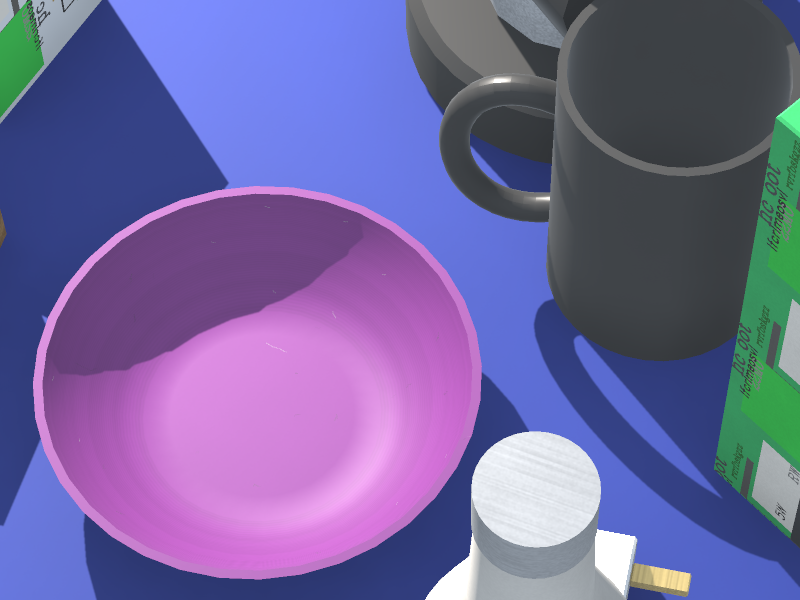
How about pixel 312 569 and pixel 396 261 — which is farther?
pixel 396 261

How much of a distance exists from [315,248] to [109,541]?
119 millimetres

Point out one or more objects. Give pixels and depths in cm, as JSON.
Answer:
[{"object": "bowl", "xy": [257, 382], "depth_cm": 93.4}]

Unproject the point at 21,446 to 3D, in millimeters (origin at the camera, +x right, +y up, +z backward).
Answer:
(-123, -48, -928)

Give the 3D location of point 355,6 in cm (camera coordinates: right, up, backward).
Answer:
(-1.6, 10.4, -101.6)

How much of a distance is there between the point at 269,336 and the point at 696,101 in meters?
0.160

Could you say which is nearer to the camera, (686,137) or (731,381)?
(731,381)

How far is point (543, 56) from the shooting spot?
37.84 inches

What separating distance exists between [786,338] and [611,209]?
3.13 inches

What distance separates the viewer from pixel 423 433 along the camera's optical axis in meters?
0.914

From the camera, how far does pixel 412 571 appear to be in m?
0.904

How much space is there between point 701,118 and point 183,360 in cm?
18.8

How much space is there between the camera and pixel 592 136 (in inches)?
33.54

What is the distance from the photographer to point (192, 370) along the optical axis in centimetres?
93.7

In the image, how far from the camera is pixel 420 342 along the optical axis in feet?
3.048

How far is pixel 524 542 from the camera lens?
65.3 centimetres

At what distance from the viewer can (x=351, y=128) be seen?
0.990 m
